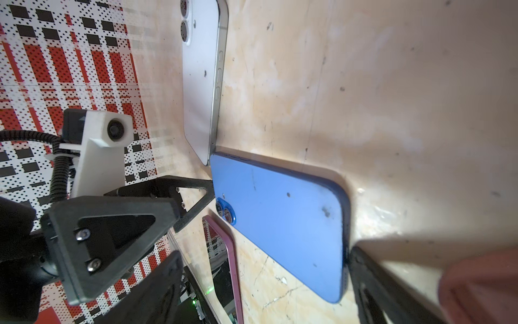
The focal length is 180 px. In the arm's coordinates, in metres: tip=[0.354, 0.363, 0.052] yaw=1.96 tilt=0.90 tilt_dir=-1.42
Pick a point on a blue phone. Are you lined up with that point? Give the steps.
Blue phone: at (288, 208)
Going straight down, the gripper lands at: (298, 235)
Offset right in the image ≈ -0.008 m
Offset up in the image ≈ 0.014 m
Image right, in the arm's axes = (cos(yaw), sin(yaw)) = (cos(1.96), sin(1.96)) = (-0.379, 0.925)
Image up, in the arm's axes = (-sin(yaw), cos(yaw)) = (-0.925, -0.379)
Move = offset right * image right + offset up * image up = -0.008 * (-0.379, 0.925) + 0.014 * (-0.925, -0.379) = (-0.010, -0.013) m
New position = tip + move = (0.354, 0.363) + (-0.010, -0.013) = (0.344, 0.350) m
Distance to move = sqrt((-0.010)^2 + (-0.013)^2) = 0.016 m
Lined up (within 0.02 m)? 0.016 < 0.02, so yes
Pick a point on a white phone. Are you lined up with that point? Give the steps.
White phone: at (204, 26)
Going straight down, the gripper lands at: (298, 235)
Offset right in the image ≈ -0.097 m
Offset up in the image ≈ 0.129 m
Image right, in the arm's axes = (cos(yaw), sin(yaw)) = (cos(1.96), sin(1.96)) = (-0.379, 0.925)
Image up, in the arm's axes = (-sin(yaw), cos(yaw)) = (-0.925, -0.379)
Move = offset right * image right + offset up * image up = -0.097 * (-0.379, 0.925) + 0.129 * (-0.925, -0.379) = (-0.083, -0.139) m
New position = tip + move = (0.354, 0.363) + (-0.083, -0.139) = (0.271, 0.224) m
Distance to move = sqrt((-0.083)^2 + (-0.139)^2) = 0.162 m
Lined up (within 0.02 m)? 0.162 >= 0.02, so no
